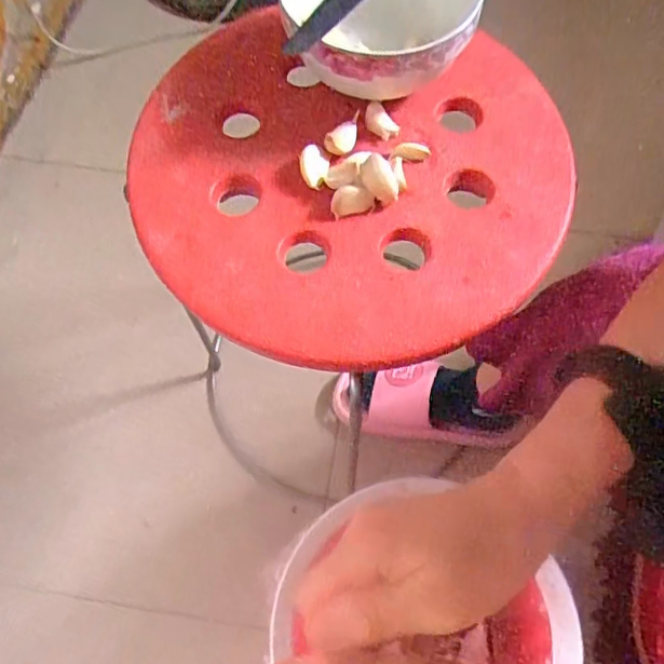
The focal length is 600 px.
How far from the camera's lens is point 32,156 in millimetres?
972

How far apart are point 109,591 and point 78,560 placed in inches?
2.34

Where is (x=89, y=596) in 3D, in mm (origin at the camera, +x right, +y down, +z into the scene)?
(-311, 340, 768)

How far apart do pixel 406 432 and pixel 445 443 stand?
2.00 inches

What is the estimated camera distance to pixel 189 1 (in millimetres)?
1061

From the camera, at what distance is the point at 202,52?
451 mm

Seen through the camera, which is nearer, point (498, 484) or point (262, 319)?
point (498, 484)

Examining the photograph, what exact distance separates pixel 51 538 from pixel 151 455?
0.169m

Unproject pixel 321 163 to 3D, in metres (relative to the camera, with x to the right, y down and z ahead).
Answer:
(-0.007, -0.111, 0.398)

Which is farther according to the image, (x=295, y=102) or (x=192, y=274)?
(x=295, y=102)

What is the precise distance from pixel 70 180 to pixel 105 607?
25.42 inches

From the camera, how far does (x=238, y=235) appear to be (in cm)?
39.9

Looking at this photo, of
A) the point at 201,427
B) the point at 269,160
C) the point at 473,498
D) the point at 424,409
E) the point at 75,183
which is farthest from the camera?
the point at 75,183

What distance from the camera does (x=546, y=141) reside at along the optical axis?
43.1cm

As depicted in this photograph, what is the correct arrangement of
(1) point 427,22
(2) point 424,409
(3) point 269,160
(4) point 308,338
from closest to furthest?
(4) point 308,338 → (3) point 269,160 → (1) point 427,22 → (2) point 424,409

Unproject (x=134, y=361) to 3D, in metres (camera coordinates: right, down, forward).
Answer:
(-0.270, 0.040, 0.827)

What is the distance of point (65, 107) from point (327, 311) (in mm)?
836

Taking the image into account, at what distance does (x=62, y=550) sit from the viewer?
795 mm

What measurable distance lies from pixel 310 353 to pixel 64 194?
77.7 cm

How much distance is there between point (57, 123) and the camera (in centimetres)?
98.6

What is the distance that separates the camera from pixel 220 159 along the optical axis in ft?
1.367

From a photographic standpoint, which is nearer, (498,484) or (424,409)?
(498,484)

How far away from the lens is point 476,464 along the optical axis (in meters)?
0.747
